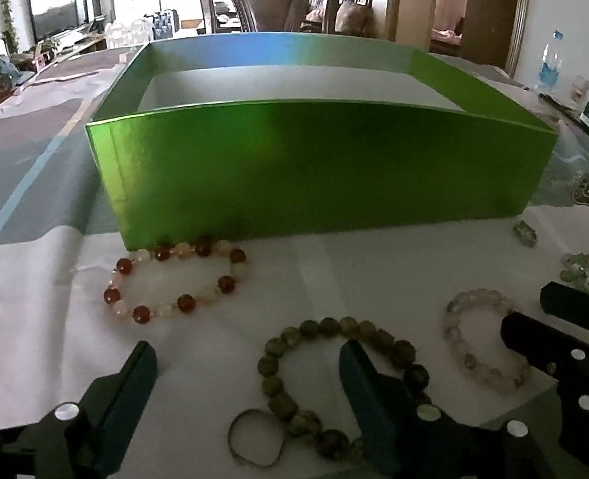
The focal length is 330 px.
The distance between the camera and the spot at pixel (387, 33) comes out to 1920 millimetres.
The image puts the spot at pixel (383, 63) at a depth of 310 millimetres.
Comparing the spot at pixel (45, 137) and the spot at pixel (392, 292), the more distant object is the spot at pixel (45, 137).
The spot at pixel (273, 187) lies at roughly 146 millimetres from the camera.
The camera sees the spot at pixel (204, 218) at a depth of 148 millimetres.
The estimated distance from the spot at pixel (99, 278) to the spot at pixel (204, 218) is 59 millimetres.
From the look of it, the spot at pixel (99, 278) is 138 millimetres from the camera.
